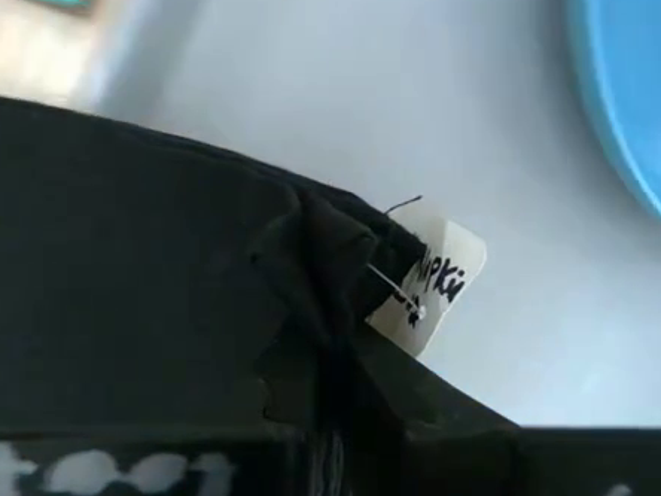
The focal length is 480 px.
<question>Say the depth of the spot at [396, 118]. (Unit: inches) Round it.</question>
<answer>The camera sees the spot at [396, 118] at a depth of 8 inches.</answer>
<question>Say the depth of the black cloth napkin near [29, 261]. (Unit: inches) Round it.</question>
<answer>The camera sees the black cloth napkin near [29, 261] at a depth of 6 inches.</answer>
<question>Say the depth of the spot at [486, 323]. (Unit: inches) Round it.</question>
<answer>The camera sees the spot at [486, 323] at a depth of 9 inches.</answer>
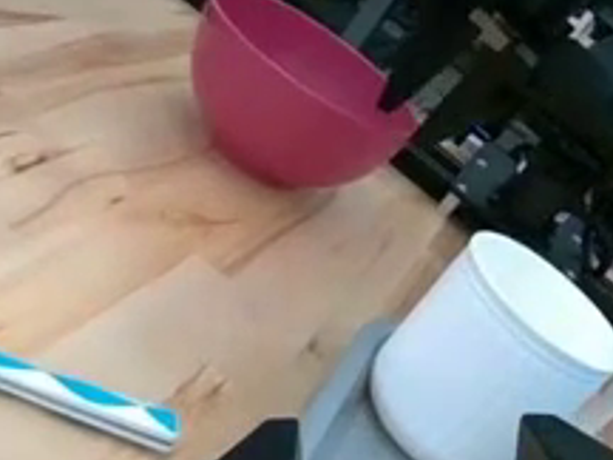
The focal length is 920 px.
<question>Say the depth of the spot at [160, 299]. (Unit: inches) Round it.</question>
<answer>The camera sees the spot at [160, 299] at a depth of 16 inches.</answer>
<question>Say the depth of the spot at [387, 415]. (Unit: inches) Round it.</question>
<answer>The camera sees the spot at [387, 415] at a depth of 16 inches.</answer>
<question>Say the depth of the spot at [509, 234]. (Unit: inches) Round it.</question>
<answer>The camera sees the spot at [509, 234] at a depth of 28 inches.</answer>
